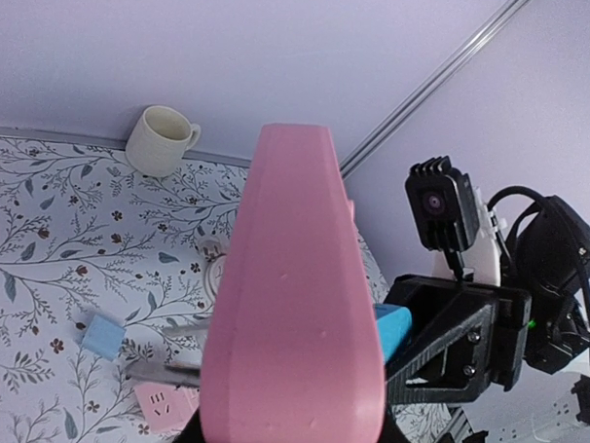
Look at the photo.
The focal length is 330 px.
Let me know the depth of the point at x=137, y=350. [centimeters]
35.4 centimeters
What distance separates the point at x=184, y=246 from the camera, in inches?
19.4 inches
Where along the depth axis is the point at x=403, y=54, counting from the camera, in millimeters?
653 millimeters
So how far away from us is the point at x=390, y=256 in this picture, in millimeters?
860 millimeters
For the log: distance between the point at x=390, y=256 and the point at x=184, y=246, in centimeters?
56.5 centimeters
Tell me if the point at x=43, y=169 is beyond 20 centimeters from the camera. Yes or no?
Yes
